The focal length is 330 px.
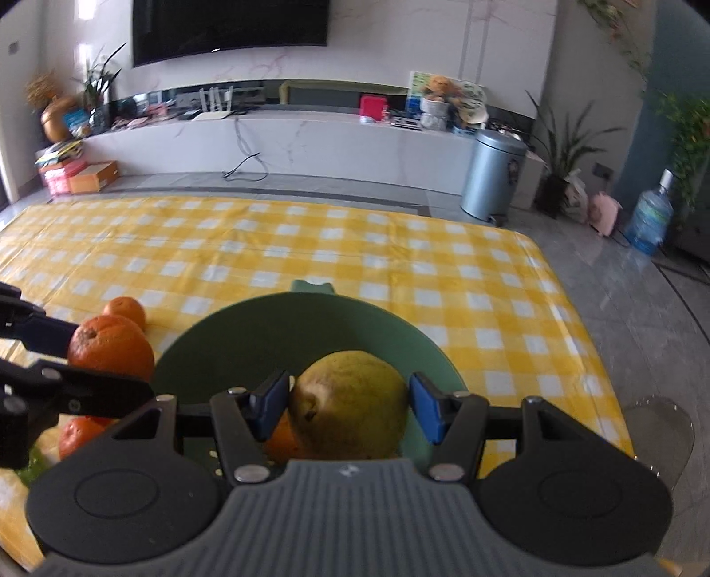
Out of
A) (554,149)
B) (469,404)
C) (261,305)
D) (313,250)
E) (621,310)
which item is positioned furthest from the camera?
(554,149)

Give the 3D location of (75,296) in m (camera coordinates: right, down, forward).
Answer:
(-0.358, -0.003, 0.322)

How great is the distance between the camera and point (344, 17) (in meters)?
1.266

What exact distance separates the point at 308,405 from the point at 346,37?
186.8 centimetres

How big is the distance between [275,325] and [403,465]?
198 mm

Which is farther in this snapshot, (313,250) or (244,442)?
(313,250)

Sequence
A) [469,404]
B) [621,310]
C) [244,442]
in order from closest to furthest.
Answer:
[244,442]
[469,404]
[621,310]

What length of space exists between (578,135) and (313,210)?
6.117 ft

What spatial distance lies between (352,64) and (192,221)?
1.522 m

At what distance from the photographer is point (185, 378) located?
20.1cm

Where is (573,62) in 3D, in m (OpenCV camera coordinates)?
(1.301, -1.375, 1.224)

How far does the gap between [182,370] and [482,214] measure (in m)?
1.517

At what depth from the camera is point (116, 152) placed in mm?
1559

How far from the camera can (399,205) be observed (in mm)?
1475

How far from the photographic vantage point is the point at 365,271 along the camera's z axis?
400 mm

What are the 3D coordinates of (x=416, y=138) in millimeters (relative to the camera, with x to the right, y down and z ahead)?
(321, -788, 1480)

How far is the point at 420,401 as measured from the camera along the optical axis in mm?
120

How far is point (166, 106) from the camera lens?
1628 millimetres

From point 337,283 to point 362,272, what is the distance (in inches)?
1.48

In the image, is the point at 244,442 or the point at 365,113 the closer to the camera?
the point at 244,442

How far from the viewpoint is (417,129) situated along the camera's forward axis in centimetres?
148.4

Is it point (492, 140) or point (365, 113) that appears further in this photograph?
point (365, 113)

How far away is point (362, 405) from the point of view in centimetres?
12.2
